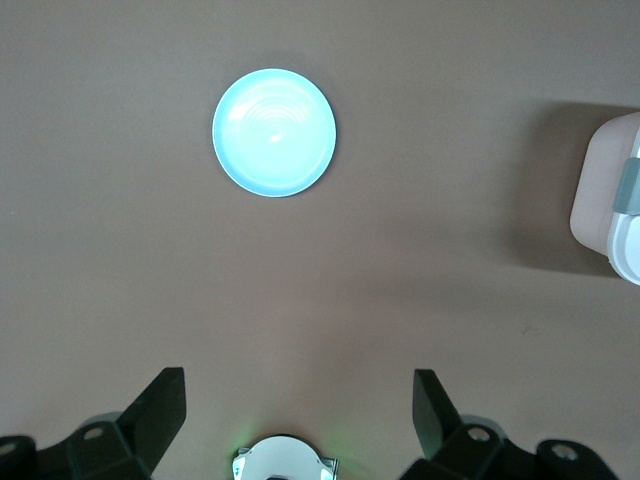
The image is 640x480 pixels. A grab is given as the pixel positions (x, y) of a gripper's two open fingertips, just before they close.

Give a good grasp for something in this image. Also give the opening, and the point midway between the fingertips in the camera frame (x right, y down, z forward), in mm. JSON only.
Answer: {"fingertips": [[276, 130], [292, 69]], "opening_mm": 90, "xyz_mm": [-58, -216, 580]}

